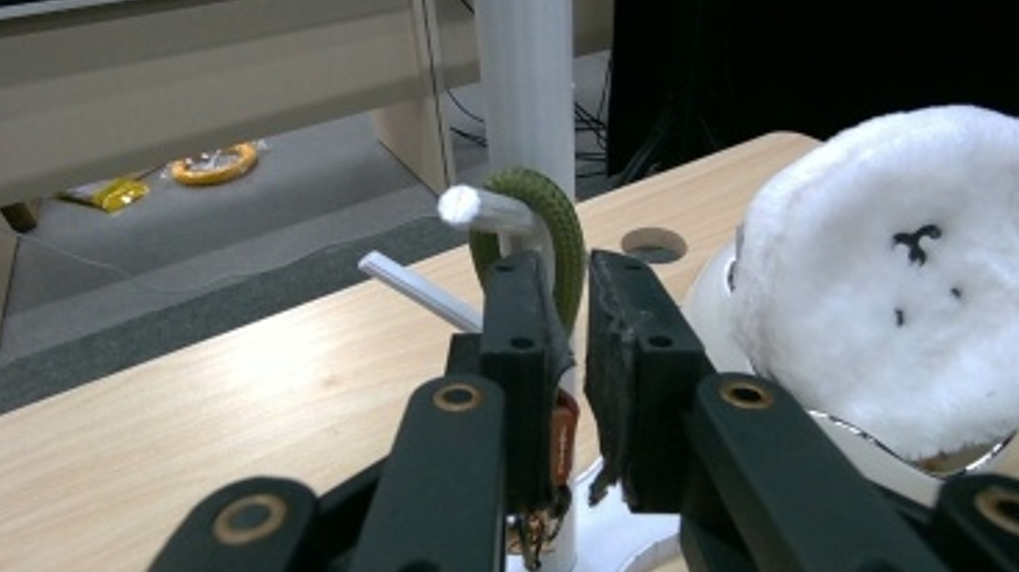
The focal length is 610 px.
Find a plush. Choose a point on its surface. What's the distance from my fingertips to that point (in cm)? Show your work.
Where the fingertips would meet: pixel (567, 298), depth ~ 11.4 cm
Plush: pixel (920, 298), depth ~ 22.6 cm
Forward = object depth - fingertip depth = 22.6 - 11.4 = 11.2 cm
Right of the fingertips ~ 14.3 cm
Down from the fingertips ~ 0.8 cm
Straight-line distance = sqrt(forward**2 + right**2 + down**2) = sqrt(11.2**2 + 14.3**2 + 0.8**2) = 18.2 cm
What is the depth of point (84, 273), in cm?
151.4
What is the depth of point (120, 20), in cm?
112.0
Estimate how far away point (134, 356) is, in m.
1.278
